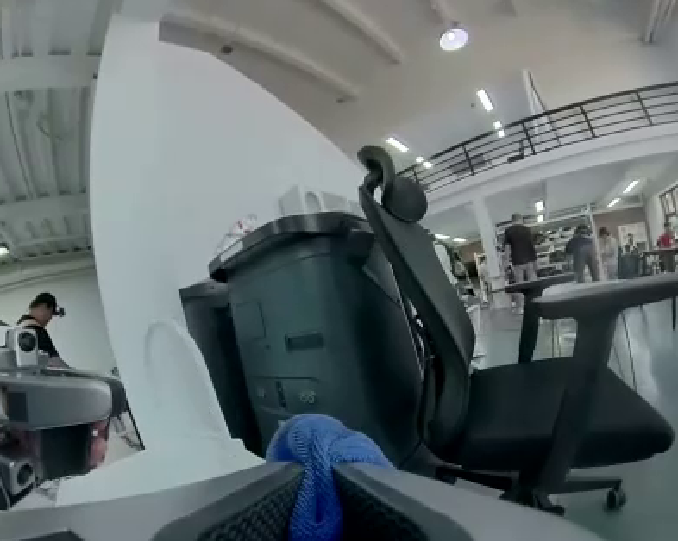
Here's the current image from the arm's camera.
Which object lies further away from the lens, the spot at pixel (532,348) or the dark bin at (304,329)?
It would be the spot at pixel (532,348).
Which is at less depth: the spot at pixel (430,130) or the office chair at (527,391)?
The office chair at (527,391).
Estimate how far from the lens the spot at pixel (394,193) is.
That's 73.7 centimeters.
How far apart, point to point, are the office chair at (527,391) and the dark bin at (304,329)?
I'd say 61.1 centimeters.
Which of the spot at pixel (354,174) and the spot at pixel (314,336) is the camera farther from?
The spot at pixel (354,174) is the more distant one.
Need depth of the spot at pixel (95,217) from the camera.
62.6 centimeters, roughly.
